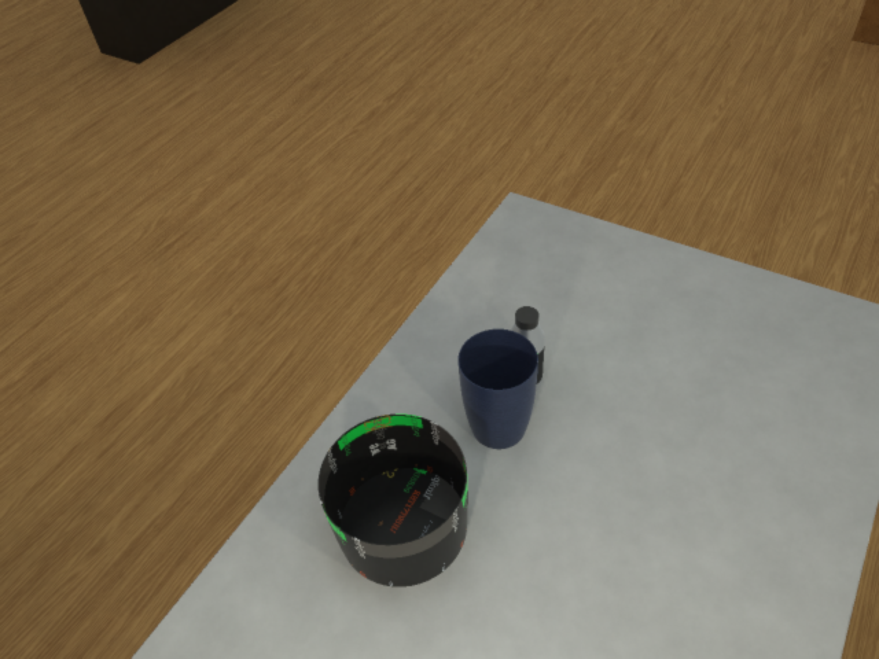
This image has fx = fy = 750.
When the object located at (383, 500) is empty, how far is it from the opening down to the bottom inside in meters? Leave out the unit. 0.11
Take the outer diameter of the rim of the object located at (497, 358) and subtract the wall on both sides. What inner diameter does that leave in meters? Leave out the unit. 0.09
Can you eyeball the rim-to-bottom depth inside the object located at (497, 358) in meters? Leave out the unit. 0.14
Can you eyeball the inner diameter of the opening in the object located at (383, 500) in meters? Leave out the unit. 0.16
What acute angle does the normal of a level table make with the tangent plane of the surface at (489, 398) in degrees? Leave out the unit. 1
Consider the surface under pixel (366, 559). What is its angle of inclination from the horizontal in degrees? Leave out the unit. 88
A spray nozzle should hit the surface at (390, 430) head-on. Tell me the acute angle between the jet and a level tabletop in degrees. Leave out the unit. 1
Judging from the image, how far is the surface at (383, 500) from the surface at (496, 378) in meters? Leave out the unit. 0.21
